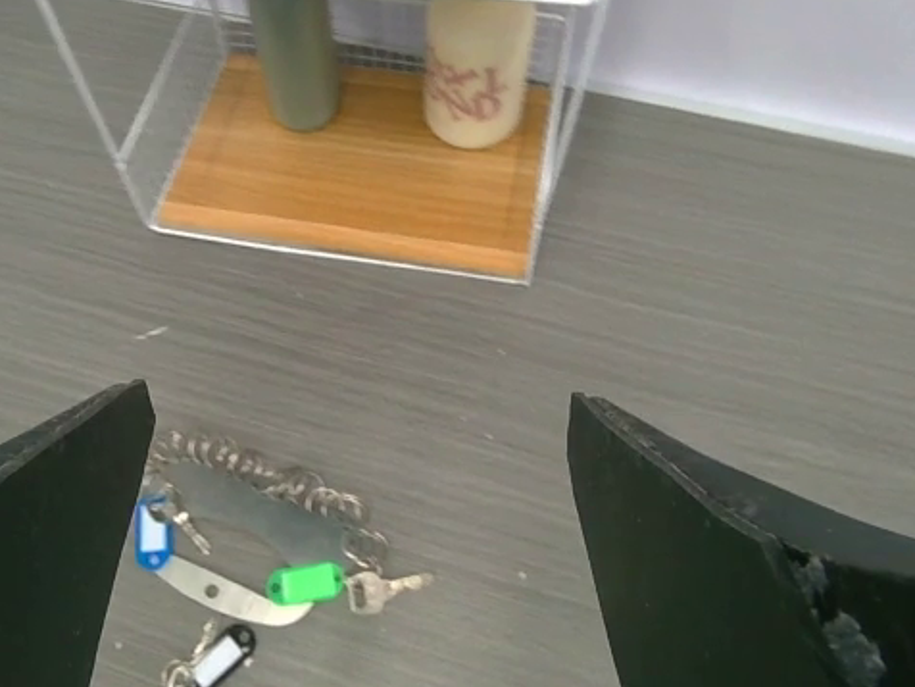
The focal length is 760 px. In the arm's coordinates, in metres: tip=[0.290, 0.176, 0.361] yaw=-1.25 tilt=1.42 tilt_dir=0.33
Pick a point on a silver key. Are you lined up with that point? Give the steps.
Silver key: pixel (371, 589)
Where the gripper would land, going straight down: (411, 651)
Error right in the image: about -0.023 m
Error up in the image: about 0.034 m
Image right, in the arm's axes = (cos(yaw), sin(yaw)) = (cos(-1.25), sin(-1.25)) = (0.315, -0.949)
Image up, in the arm's axes = (-sin(yaw), cos(yaw)) = (0.949, 0.315)
Move = error right * image right + error up * image up = -0.023 * (0.315, -0.949) + 0.034 * (0.949, 0.315) = (0.025, 0.033) m
New position = tip + move = (0.290, 0.176) + (0.025, 0.033) = (0.315, 0.209) m
Length of the move = sqrt(0.025^2 + 0.033^2) = 0.041 m
Lined up (within 0.02 m)? 0.041 >= 0.02, so no
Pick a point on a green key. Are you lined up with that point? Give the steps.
Green key: pixel (302, 582)
Where the gripper would land, going straight down: (411, 651)
Error right in the image: about -0.065 m
Error up in the image: about 0.037 m
Image right, in the arm's axes = (cos(yaw), sin(yaw)) = (cos(-1.25), sin(-1.25)) = (0.315, -0.949)
Image up, in the arm's axes = (-sin(yaw), cos(yaw)) = (0.949, 0.315)
Move = error right * image right + error up * image up = -0.065 * (0.315, -0.949) + 0.037 * (0.949, 0.315) = (0.015, 0.073) m
New position = tip + move = (0.290, 0.176) + (0.015, 0.073) = (0.305, 0.249) m
Length of the move = sqrt(0.015^2 + 0.073^2) = 0.075 m
Lined up (within 0.02 m)? 0.075 >= 0.02, so no
